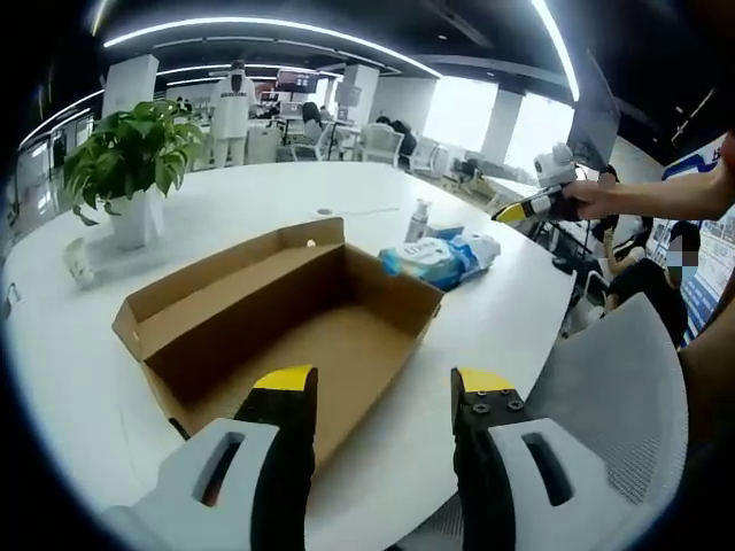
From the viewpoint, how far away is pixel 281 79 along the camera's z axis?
93.77 inches

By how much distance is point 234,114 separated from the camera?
1.861m

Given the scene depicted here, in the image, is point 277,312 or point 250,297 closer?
point 250,297

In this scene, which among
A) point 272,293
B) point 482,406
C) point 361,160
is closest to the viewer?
point 482,406

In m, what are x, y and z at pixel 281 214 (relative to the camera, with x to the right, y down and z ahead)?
(-0.237, -0.130, 0.560)

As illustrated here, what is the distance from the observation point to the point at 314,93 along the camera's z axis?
282.2 centimetres

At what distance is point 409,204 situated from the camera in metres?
0.806

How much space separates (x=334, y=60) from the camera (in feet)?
15.788

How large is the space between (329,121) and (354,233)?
10.022ft

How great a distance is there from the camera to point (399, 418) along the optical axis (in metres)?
0.229

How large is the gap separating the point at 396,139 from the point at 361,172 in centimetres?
248.5

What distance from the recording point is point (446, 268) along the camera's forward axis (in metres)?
0.412

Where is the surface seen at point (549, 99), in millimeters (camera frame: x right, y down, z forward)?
(3585, -3500, 3188)

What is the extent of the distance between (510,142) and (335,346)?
18.058ft

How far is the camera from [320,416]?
21.1 cm

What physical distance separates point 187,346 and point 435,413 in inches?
10.62

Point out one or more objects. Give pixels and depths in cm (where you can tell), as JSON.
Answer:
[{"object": "white table", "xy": [230, 207], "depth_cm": 54.0}, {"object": "open brown cardboard shoe box", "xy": [276, 327], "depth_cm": 27.2}, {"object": "potted plant", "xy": [129, 161]}, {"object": "grey chair", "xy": [609, 413]}, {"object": "soft blue tissue pack", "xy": [442, 258], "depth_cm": 39.9}]

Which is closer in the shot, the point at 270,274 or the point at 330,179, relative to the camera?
the point at 270,274
